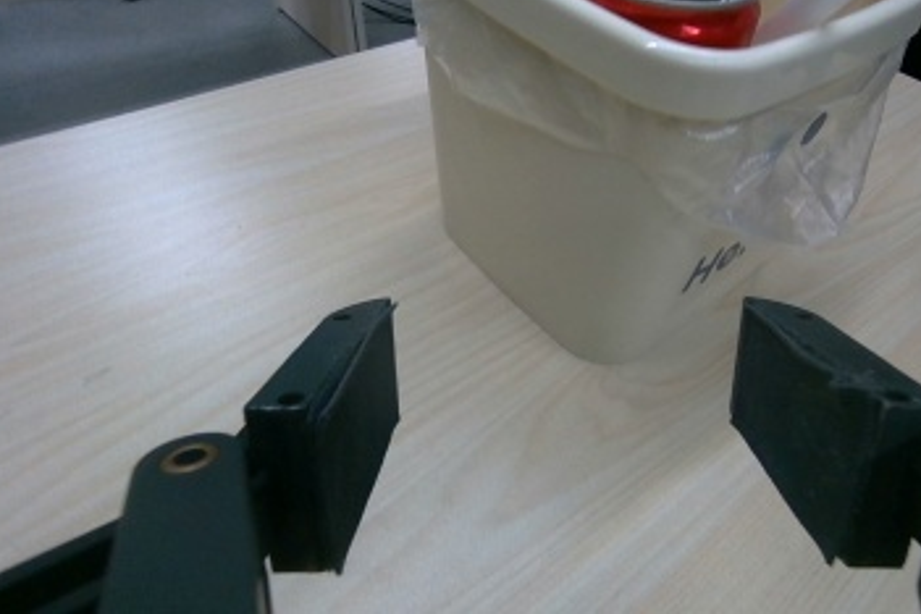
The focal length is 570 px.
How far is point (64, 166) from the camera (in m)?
0.325
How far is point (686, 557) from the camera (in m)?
0.210
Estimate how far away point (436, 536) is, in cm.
20.7
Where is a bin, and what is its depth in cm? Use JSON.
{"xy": [646, 156], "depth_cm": 17.0}
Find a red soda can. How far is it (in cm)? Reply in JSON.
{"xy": [699, 14], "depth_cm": 15.9}
